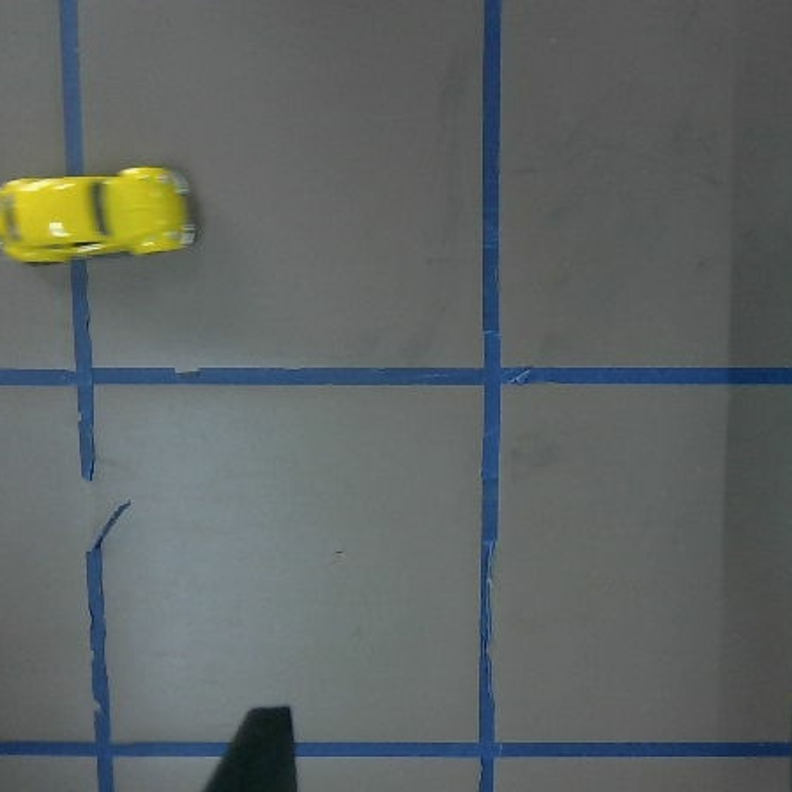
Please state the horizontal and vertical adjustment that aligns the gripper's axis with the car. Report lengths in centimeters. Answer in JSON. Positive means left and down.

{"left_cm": 25.4, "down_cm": -14.4}

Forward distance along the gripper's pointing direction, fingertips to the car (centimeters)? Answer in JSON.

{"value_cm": 30.8}

